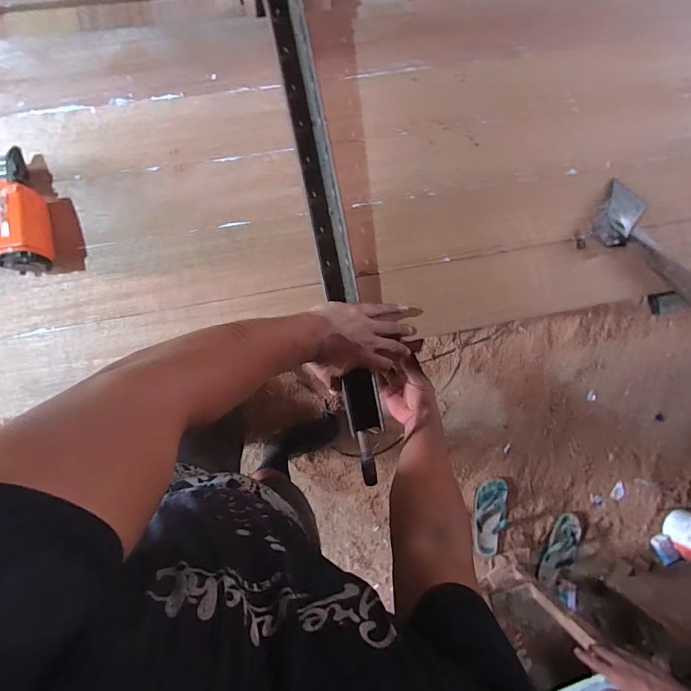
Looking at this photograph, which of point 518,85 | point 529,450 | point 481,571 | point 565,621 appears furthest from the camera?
point 529,450

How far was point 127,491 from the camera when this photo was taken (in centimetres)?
21.3

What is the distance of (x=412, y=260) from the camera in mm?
611

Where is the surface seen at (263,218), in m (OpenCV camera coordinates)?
(-0.126, -0.195, 0.582)

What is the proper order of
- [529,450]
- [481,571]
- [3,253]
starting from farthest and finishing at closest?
[529,450] > [481,571] > [3,253]

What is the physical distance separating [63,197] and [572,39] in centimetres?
86.6

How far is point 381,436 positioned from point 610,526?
890 millimetres

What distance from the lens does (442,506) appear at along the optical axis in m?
0.517

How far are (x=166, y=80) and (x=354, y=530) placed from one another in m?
1.336

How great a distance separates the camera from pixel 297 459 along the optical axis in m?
1.359

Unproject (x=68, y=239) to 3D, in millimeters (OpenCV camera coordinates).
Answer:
(-401, -154, 549)

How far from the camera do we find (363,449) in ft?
2.029

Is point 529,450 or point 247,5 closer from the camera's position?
point 247,5

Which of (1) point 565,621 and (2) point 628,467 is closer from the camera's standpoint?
(1) point 565,621

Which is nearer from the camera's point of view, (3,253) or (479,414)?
(3,253)

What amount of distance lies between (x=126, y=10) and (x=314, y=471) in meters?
1.251

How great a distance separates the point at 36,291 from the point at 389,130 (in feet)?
1.924

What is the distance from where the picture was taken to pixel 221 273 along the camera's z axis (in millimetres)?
572

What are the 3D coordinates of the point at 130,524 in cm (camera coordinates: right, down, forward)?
(-12.0, 10.0, 21.2)

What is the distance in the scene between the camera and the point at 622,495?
1.389m

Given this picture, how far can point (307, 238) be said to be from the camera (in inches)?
23.18

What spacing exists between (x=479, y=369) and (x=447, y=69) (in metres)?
1.040

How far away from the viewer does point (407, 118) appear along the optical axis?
0.615 metres
